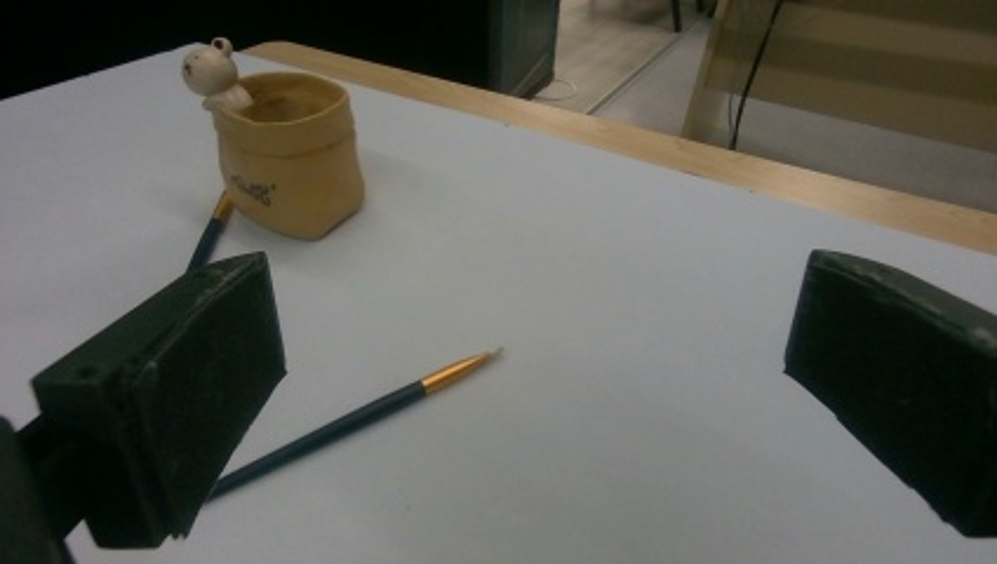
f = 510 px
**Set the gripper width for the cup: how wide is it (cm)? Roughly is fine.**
8

